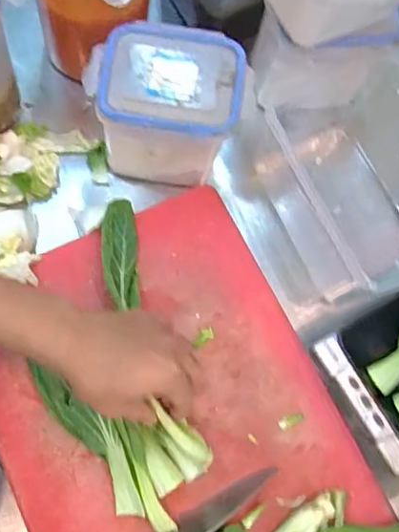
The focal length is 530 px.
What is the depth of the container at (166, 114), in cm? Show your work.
Opposite edges: (165, 24), (165, 185)
True size ≈ 15.6 cm
Size in the image = 185 − 24 = 161 px
Depth = focal length × true size ÷ size in the image = 530 × 15.6 ÷ 161 = 51.4 cm
